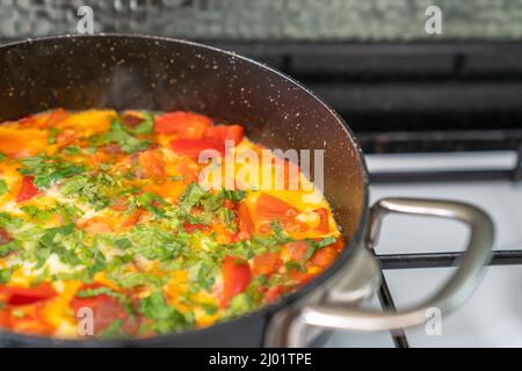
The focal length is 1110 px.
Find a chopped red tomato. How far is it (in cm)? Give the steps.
Position in the image: (182, 124)
Edges: (154, 123), (211, 124)
Span in pixels = √((211 - 154)² + (124 - 123)²) = 57 px
Actual span ≈ 3.3 cm
Depth = focal length × actual span / span in pixels = 1110 × 3.3 / 57 = 64.3 cm
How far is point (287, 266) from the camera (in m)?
0.549
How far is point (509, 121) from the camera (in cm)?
73.2
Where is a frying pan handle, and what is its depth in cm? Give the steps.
Position in the image: (423, 310)
Edges: (287, 344), (488, 219)
Span in pixels = √((488 - 287)² + (344 - 219)²) = 237 px
Actual span ≈ 9.8 cm
Depth = focal length × actual span / span in pixels = 1110 × 9.8 / 237 = 45.9 cm
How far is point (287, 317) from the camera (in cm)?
46.0
